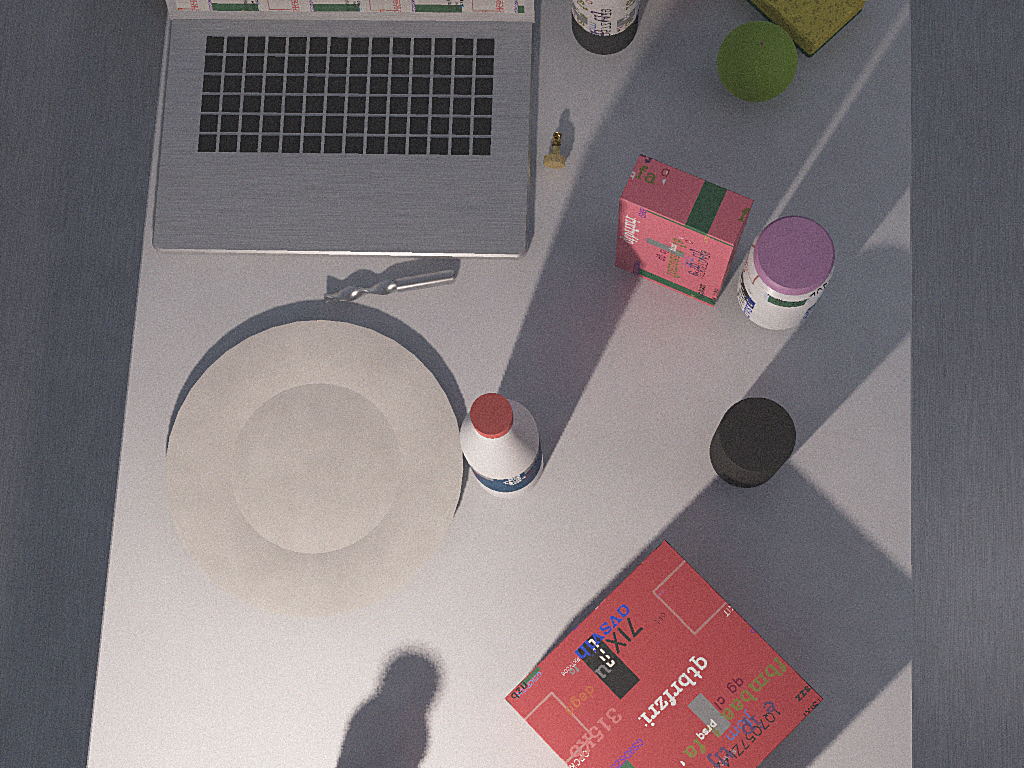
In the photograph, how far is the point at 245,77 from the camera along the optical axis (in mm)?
1324

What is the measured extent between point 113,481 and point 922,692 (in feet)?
4.03

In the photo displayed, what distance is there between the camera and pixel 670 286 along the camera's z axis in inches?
49.91

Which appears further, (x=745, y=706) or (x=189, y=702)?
(x=189, y=702)

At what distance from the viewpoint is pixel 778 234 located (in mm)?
1158

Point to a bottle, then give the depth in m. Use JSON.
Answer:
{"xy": [502, 446], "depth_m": 1.073}

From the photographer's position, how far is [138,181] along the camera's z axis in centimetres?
230.5

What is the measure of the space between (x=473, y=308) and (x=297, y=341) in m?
0.16

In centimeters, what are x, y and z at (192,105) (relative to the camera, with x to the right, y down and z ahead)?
(-28.9, -25.2, 132.2)

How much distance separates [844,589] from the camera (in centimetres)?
121.7

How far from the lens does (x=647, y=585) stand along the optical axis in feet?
3.76

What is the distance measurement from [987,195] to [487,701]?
1.38 metres

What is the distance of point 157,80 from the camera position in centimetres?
233.9

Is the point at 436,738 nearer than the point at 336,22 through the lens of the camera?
Yes

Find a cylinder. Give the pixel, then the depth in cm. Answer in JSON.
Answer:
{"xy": [752, 442], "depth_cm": 115.6}

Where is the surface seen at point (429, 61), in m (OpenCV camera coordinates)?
(-0.074, -0.291, 1.318)

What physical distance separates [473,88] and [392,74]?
0.245 feet

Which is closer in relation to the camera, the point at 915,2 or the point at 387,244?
the point at 387,244

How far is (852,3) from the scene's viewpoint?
1.29 meters
